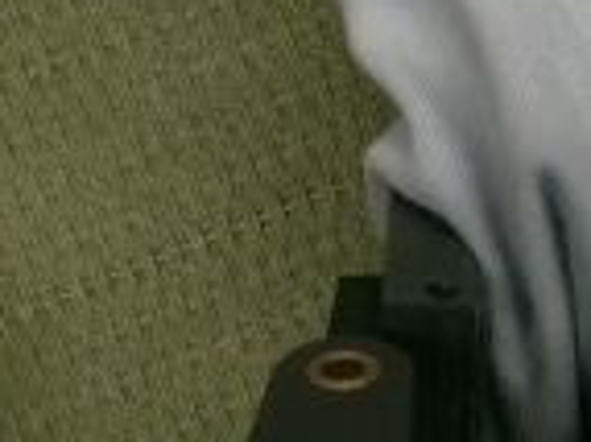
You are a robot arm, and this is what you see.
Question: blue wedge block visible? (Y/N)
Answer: N

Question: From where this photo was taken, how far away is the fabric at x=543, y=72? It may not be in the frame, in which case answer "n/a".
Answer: 9.0 cm

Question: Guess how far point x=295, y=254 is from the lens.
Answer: 41.7 cm

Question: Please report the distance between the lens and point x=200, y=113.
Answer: 42.0 cm

